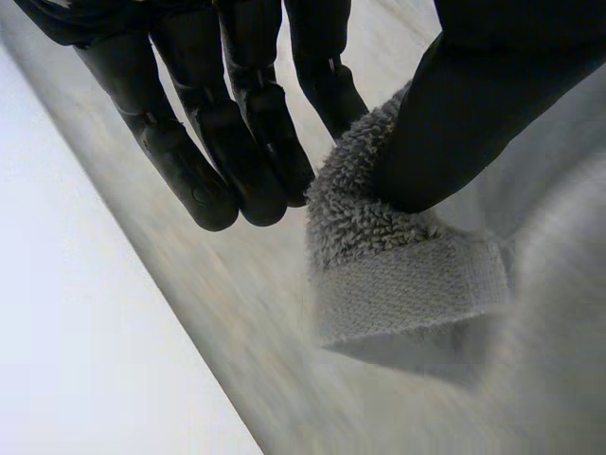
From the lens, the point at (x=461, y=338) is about 18.4 inches away.
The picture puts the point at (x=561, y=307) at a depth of 17.5 inches.
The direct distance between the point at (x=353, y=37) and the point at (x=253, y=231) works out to 13.8 inches.
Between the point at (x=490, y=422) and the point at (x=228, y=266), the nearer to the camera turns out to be the point at (x=490, y=422).
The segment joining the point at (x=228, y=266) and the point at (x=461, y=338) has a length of 13.4 inches.
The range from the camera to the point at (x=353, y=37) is 23.5 inches.
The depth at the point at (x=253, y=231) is 22.2 inches.
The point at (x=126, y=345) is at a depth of 21.5 inches.
